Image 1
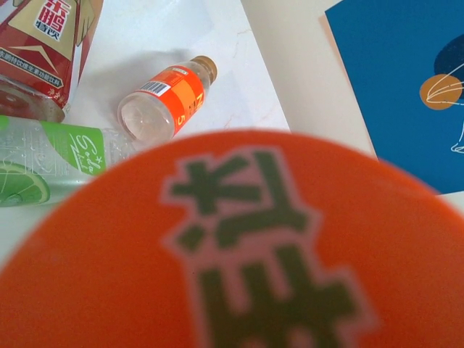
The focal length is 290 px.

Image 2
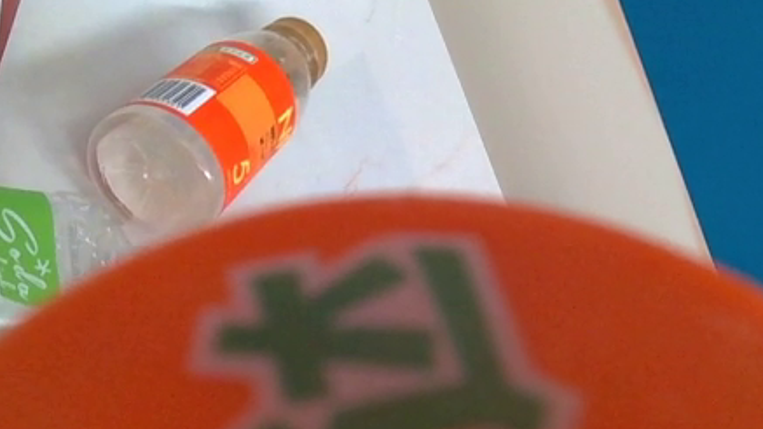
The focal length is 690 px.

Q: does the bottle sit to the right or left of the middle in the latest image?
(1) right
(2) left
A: 2
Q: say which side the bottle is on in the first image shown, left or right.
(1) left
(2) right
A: 1
